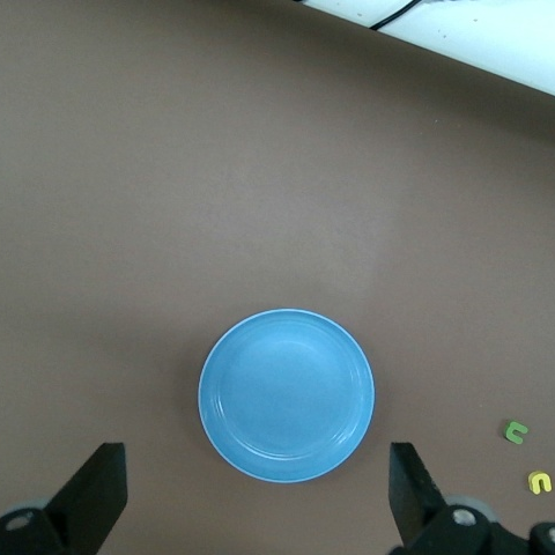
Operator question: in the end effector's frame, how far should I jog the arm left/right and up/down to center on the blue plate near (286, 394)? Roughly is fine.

1 cm to the right and 10 cm down

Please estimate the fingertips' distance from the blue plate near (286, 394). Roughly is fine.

36 cm

